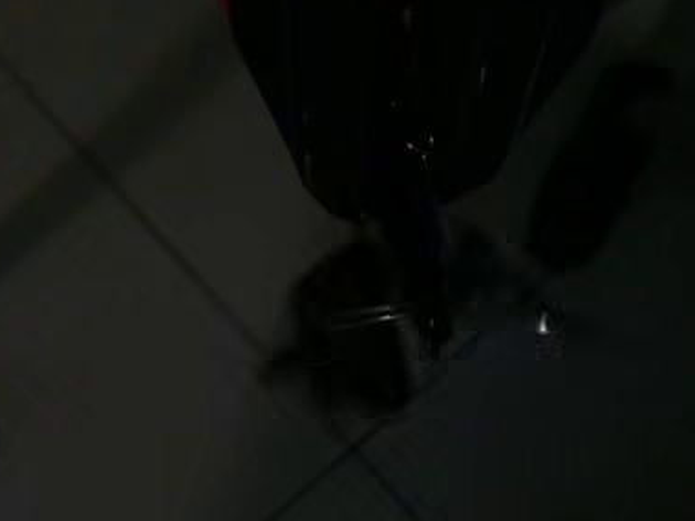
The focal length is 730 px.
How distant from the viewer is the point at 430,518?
0.698m

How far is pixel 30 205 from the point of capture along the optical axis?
2.183 ft

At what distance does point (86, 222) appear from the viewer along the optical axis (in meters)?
0.667

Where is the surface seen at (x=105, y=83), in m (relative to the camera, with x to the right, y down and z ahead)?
(-0.219, -0.160, 0.657)

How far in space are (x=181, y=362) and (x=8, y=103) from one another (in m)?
0.285

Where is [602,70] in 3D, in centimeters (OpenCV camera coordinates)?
(22.5, -16.8, 65.1)

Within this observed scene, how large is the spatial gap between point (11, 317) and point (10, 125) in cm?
17.8

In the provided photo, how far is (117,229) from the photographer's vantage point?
66.8 cm

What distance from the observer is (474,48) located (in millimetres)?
70

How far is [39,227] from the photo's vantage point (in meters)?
0.667

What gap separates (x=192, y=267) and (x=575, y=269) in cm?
35.1

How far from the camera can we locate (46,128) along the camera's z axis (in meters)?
0.659

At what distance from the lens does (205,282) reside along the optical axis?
2.205 ft

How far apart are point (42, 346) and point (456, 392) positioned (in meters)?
0.392

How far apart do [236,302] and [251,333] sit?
0.105 feet

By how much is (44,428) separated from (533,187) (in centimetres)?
51.1

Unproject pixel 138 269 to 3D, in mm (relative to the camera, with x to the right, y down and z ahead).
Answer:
(-194, 9, 671)

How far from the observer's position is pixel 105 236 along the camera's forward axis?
668mm
